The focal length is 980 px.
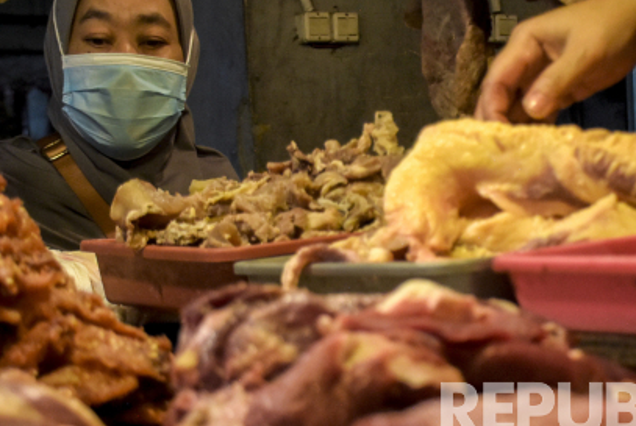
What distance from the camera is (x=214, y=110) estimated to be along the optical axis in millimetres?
5259

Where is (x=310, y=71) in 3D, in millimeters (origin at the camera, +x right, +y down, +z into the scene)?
(-40, -746, 5149)

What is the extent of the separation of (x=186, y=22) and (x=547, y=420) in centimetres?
324

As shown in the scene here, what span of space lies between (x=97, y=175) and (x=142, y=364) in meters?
2.40

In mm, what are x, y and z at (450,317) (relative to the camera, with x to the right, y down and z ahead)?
(96, 76, 708)

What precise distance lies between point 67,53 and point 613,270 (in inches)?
113

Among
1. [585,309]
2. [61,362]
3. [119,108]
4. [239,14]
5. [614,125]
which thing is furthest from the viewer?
[614,125]

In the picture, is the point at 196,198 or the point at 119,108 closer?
the point at 196,198

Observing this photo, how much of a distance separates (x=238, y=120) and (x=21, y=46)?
744 cm

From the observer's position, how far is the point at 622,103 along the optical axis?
8029 millimetres

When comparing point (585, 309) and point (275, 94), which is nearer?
point (585, 309)

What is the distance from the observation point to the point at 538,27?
1575mm

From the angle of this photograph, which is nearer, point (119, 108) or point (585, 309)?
point (585, 309)

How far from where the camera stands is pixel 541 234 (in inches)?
51.6

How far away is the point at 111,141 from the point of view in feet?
11.2

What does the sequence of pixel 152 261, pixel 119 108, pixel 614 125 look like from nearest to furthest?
1. pixel 152 261
2. pixel 119 108
3. pixel 614 125

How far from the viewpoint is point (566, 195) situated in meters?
1.35

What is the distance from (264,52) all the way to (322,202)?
3006 millimetres

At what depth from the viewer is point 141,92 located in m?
3.31

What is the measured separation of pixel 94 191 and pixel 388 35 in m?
2.44

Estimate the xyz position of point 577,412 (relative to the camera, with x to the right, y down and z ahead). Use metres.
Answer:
(0.13, 0.10, 0.48)

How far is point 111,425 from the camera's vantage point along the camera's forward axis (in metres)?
1.12

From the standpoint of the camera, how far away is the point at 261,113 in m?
5.05
